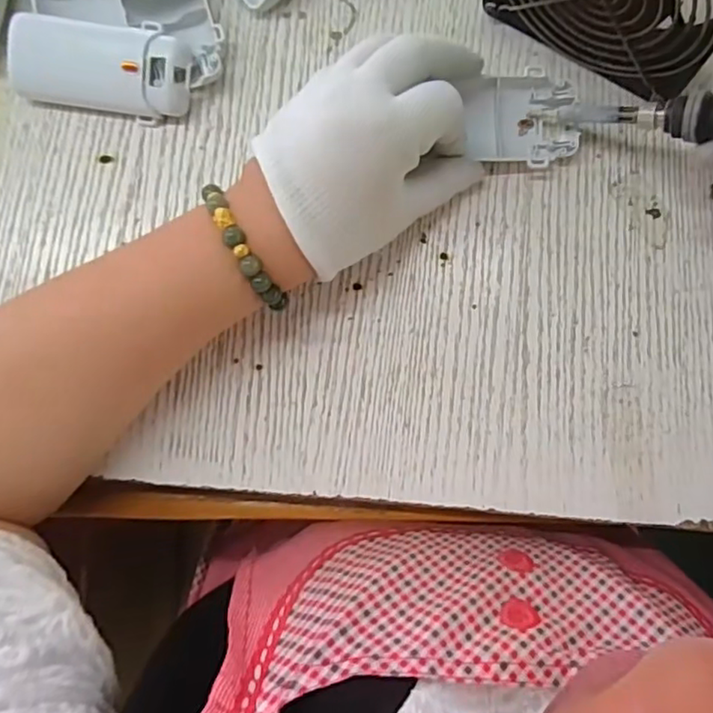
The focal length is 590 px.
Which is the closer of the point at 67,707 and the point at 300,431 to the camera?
the point at 67,707

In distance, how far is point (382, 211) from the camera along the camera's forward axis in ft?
0.87

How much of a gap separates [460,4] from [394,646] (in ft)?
1.06

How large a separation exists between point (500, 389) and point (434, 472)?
54 millimetres

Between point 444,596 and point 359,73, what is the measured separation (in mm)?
230

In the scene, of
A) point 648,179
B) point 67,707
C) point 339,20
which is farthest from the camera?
point 339,20

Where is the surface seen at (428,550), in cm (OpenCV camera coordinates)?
(3.7, 9.2, 29.0)

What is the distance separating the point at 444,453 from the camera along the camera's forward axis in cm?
30.4

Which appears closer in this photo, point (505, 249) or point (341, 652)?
point (341, 652)

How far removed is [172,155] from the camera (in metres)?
0.34

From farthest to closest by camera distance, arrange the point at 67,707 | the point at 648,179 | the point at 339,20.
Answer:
the point at 339,20, the point at 648,179, the point at 67,707

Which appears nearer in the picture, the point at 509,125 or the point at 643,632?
the point at 643,632

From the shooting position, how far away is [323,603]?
0.26 meters

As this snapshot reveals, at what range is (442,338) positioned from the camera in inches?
12.12

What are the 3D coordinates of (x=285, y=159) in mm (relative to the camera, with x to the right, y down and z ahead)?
(-29, -85, 256)

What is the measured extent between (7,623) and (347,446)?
0.15 meters

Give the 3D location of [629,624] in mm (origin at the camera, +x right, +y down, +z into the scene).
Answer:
(121, 117, 254)

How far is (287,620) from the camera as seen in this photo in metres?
0.26

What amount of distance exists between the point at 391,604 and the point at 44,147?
30.1cm

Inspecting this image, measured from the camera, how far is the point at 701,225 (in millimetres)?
288

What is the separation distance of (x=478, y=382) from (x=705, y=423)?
0.12 m

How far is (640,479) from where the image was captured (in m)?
0.29

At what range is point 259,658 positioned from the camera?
9.74 inches
